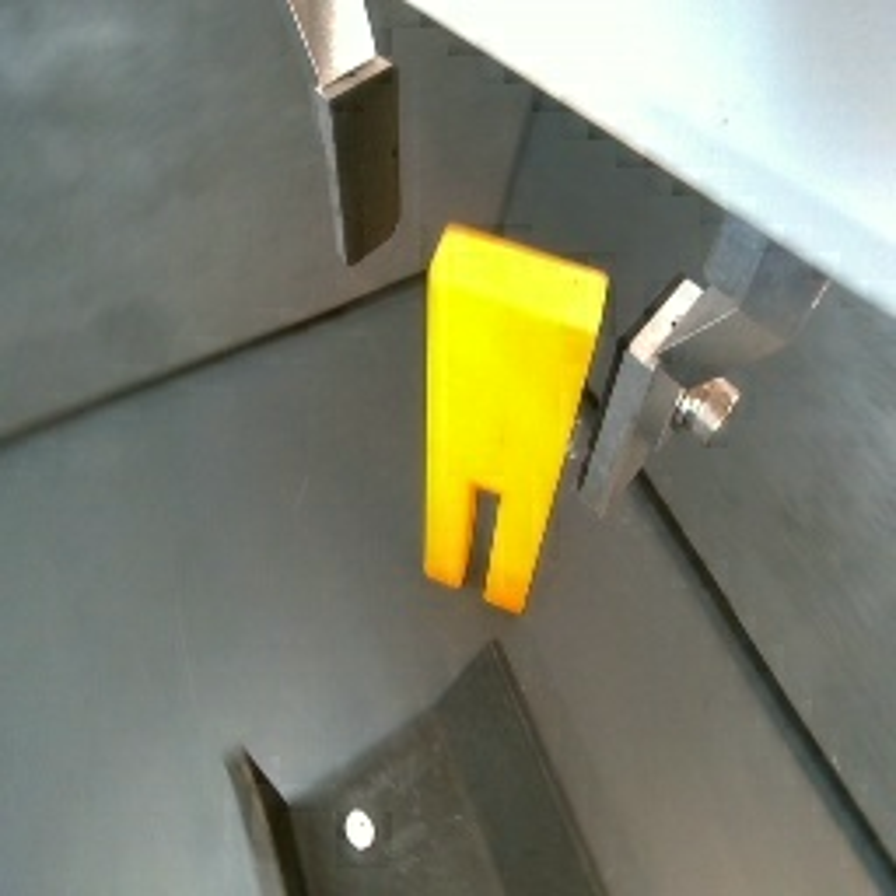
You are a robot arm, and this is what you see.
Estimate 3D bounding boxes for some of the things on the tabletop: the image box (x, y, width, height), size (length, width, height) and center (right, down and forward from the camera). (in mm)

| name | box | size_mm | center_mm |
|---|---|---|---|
| yellow block | [424, 224, 185, 388] | [51, 22, 150] | [18, 7, 227] |

